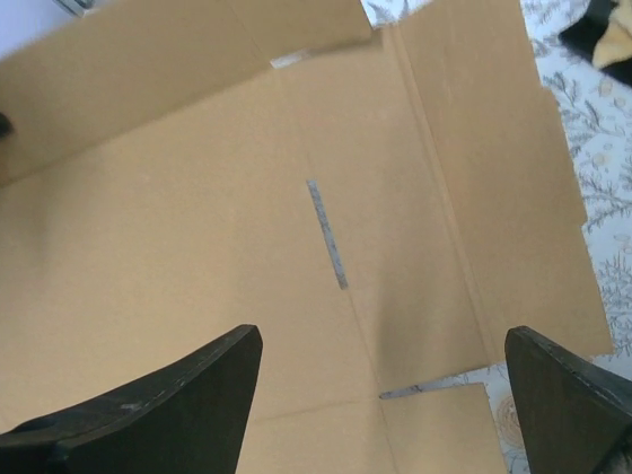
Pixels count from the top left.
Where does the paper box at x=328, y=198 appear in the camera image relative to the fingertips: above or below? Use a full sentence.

In the camera image, the paper box at x=328, y=198 is above the fingertips.

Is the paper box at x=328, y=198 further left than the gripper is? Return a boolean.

True

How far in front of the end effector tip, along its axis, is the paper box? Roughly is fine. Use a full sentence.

For the fingertips to be even with the paper box, the arm must advance 0.11 m.

